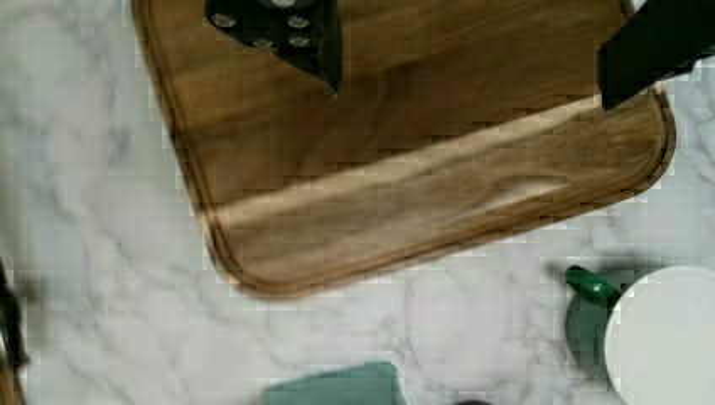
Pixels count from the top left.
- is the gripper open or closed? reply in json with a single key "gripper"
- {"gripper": "open"}
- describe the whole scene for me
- a wooden board with rounded corners and a groove near its edge lies at an angle on a white and grey marble-look surface. two black gripper fingers reach in from the top, over the board. a green mug-like object with a handle and a round white top is at the lower right, and part of a teal item shows at the bottom.
- Compute the norm of the vector from pixel [621, 334] to pixel [344, 46]. Use cm. Answer in JSON.
- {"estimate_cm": 29.6}
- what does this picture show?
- a wrist camera view of a black gripper above a wooden board on a marble-patterned surface, with a few other items around it.
- How far into the scene is pixel [385, 44], counting from the camera, in cm? Answer in JSON.
- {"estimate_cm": 42.4}
- Quick check: how far is the cutting board at [405, 159] from pixel [385, 44], in cm? Answer in JSON.
- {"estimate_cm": 9.5}
